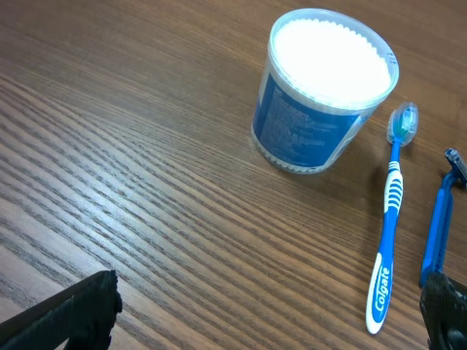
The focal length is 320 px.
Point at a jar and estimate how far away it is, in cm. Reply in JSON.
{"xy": [325, 87], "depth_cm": 17.7}
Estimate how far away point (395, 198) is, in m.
0.233
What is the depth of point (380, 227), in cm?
23.1
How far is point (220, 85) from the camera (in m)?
0.269
